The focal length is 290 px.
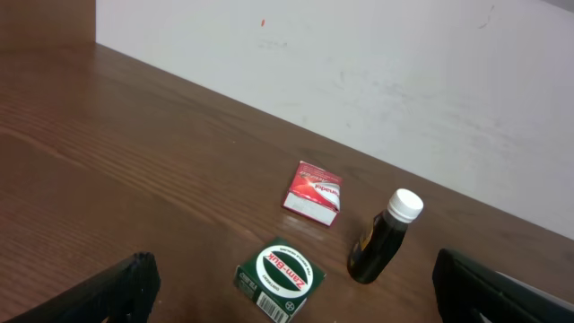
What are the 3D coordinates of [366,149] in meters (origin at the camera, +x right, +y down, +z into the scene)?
(0.158, -0.026, 0.602)

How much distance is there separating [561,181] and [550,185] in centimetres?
1.8

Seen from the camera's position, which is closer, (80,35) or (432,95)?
(432,95)

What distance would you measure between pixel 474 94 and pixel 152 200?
537mm

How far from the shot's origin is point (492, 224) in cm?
54.1

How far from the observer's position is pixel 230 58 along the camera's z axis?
1.894 feet

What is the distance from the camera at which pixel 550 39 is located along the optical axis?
0.451m

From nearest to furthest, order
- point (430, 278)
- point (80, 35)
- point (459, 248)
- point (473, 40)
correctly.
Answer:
point (430, 278) < point (459, 248) < point (473, 40) < point (80, 35)

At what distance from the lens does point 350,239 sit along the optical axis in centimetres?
37.6

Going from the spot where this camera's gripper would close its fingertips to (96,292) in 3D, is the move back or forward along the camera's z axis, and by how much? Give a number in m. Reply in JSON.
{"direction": "back", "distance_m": 0.028}

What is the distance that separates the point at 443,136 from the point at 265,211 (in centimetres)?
39.0

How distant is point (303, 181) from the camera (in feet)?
1.265

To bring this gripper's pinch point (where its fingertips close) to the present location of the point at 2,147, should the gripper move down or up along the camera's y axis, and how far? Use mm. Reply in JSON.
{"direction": "up", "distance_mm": 49}

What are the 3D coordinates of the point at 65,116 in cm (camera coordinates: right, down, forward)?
(-30.4, -6.2, 39.1)

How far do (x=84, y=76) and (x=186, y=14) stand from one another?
214mm

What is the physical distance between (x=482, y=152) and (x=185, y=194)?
53.7 centimetres

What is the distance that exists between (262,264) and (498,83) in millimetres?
499

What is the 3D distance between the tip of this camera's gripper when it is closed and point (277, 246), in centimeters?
20.1

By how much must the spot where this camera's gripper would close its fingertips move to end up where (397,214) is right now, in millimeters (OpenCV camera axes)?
(104, 17, 183)

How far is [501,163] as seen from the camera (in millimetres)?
555

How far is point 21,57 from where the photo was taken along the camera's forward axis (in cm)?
47.9

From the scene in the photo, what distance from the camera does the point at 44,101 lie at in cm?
40.1

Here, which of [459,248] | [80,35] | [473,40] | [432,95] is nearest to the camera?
[459,248]

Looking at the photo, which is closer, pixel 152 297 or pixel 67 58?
pixel 152 297

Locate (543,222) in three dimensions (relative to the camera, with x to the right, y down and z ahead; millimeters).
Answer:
(524, 126, 596)

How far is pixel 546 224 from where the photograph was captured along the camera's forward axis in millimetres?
595

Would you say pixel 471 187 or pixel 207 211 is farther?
pixel 471 187
